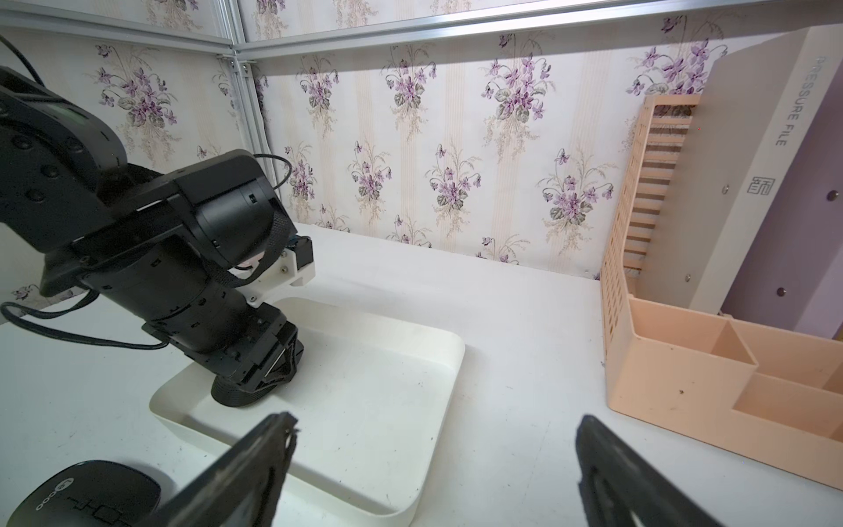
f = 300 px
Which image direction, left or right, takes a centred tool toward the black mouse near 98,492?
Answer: left
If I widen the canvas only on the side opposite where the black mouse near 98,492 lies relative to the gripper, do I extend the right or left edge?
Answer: right
